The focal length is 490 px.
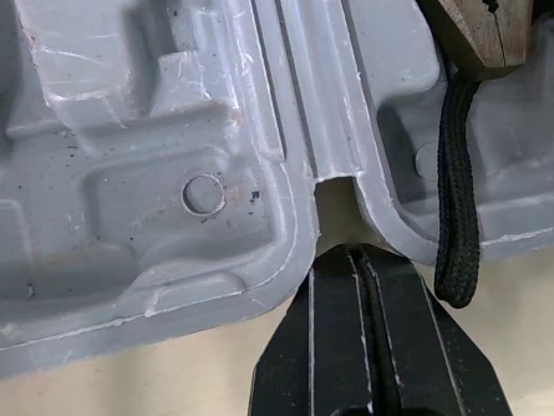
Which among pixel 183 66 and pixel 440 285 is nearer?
pixel 440 285

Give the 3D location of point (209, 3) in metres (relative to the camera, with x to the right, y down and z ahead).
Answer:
(-0.013, -0.040, 0.099)

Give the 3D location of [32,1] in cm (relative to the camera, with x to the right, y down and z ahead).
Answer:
(-4.7, -4.0, 9.9)

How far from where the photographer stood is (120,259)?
110 millimetres

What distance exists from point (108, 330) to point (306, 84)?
0.06m

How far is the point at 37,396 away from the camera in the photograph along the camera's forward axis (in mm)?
116

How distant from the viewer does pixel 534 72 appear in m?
0.11

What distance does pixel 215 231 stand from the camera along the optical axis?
0.365 feet

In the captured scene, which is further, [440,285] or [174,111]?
[174,111]

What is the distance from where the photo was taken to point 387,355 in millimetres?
63

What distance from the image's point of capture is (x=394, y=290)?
7.2cm

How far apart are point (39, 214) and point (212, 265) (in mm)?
47

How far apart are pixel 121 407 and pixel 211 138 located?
0.221ft

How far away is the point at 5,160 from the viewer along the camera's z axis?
110 mm

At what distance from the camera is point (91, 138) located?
0.11 metres

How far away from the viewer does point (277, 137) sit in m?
0.09

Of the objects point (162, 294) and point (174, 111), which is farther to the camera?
point (174, 111)

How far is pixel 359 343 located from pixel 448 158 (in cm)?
4.6

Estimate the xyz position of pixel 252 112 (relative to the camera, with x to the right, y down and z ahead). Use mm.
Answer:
(-4, -17, 91)

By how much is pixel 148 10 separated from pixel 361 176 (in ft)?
0.19

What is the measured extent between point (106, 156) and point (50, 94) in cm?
1.9
